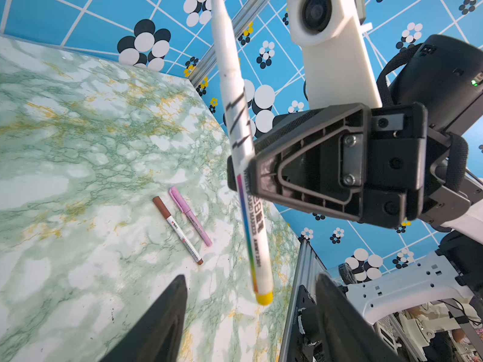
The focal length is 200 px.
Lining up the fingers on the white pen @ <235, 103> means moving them 0.2 inches left and 2.9 inches up.
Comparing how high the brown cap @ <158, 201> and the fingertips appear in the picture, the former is higher.
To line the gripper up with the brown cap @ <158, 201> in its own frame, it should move 6.4 inches left and 5.0 inches down.
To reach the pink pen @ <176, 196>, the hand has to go left.
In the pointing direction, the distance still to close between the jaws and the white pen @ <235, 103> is 0.9 inches.
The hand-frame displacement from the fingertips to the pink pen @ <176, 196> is 5.6 inches left, 5.5 inches down and 10.8 inches forward.
